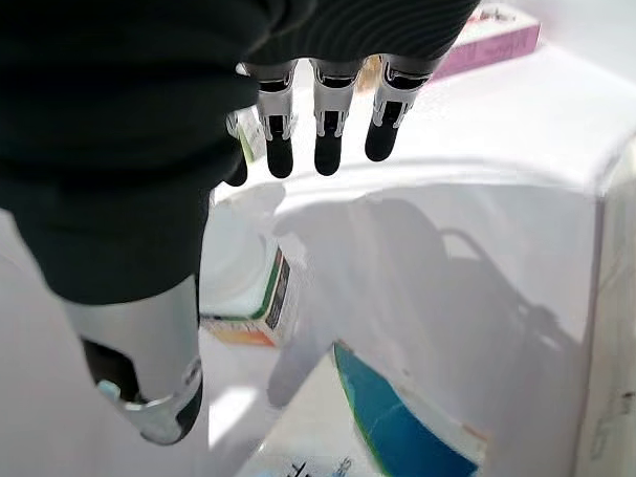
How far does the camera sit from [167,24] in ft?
0.136

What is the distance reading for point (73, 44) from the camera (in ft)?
0.125

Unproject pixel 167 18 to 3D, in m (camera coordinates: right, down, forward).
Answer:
(-0.019, -0.028, 0.041)

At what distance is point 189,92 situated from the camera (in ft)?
0.154

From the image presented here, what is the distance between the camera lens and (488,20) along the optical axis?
0.289 metres

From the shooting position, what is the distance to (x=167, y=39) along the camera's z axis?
42mm

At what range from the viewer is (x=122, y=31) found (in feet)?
0.130

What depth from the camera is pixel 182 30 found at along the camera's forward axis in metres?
0.043

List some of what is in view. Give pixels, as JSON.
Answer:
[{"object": "white medicine bottle", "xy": [242, 286]}]

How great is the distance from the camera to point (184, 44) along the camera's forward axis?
0.145 ft
